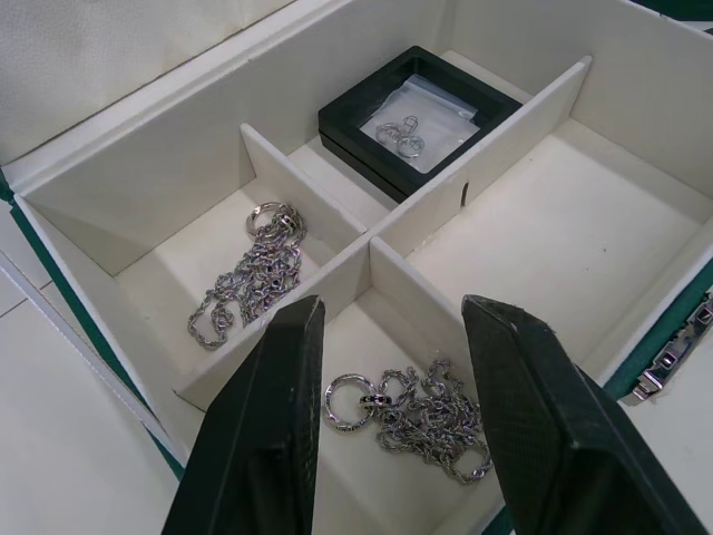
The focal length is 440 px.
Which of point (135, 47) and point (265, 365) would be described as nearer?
point (265, 365)

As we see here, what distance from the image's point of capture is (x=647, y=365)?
10.5cm

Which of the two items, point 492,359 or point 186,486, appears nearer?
point 186,486

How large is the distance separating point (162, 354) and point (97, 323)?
0.04m

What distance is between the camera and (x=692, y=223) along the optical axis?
0.590 ft

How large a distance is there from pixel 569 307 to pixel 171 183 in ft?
0.54

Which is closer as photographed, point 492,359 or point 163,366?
point 492,359

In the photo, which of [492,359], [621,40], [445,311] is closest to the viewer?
[492,359]

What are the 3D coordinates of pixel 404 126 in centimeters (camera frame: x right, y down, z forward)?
(2.3, -6.6, 20.5)

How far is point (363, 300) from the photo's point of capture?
0.17 m

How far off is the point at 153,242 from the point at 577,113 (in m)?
0.20

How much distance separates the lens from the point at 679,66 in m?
0.16

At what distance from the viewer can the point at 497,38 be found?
0.21 meters

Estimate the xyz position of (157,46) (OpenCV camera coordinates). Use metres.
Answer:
(-0.075, -0.083, 0.164)

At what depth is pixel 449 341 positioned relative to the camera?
0.15 meters

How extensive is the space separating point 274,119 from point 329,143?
28 millimetres

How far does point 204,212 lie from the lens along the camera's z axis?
0.20 m

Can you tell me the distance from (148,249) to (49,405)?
0.07 metres

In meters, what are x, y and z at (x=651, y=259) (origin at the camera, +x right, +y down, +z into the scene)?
(0.118, -0.003, 0.173)

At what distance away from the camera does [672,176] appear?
192 millimetres

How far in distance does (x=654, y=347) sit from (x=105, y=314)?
5.72 inches

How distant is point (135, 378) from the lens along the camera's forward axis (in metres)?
0.11

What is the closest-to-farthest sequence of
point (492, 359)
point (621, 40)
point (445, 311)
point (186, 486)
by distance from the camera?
point (186, 486)
point (492, 359)
point (445, 311)
point (621, 40)
